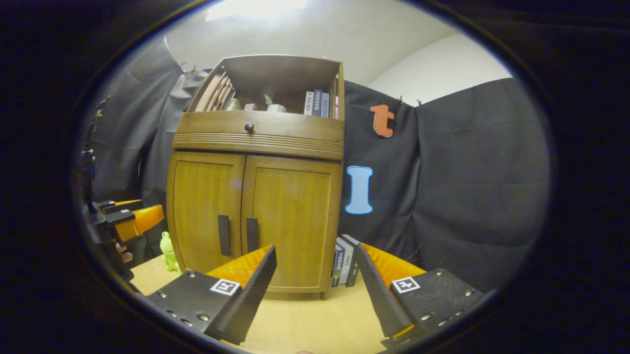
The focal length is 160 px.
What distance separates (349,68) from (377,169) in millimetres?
2116

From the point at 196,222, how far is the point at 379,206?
912 mm

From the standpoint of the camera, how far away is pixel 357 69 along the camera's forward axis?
1.836m

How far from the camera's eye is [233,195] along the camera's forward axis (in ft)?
1.290

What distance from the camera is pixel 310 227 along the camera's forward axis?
429 mm

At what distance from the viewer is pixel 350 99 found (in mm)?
947

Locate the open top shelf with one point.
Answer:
(275,101)

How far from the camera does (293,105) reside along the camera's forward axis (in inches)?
31.58

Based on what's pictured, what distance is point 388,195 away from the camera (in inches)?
35.40

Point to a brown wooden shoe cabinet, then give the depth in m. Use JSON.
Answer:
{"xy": [256, 137], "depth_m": 0.409}

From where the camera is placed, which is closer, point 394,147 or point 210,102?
point 210,102

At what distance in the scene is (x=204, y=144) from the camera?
1.207ft

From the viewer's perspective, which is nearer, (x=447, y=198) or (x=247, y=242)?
(x=247, y=242)

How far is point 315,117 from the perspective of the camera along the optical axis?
45.8 centimetres

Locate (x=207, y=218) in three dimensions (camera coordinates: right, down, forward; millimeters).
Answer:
(-315, 124, 370)

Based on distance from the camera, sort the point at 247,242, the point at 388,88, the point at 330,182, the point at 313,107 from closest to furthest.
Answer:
the point at 247,242 → the point at 330,182 → the point at 313,107 → the point at 388,88

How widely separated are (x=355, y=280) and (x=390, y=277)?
67.8 cm

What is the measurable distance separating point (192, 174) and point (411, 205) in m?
1.175

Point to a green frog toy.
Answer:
[168,251]

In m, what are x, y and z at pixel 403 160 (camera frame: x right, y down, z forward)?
(0.588, -0.152, 0.933)
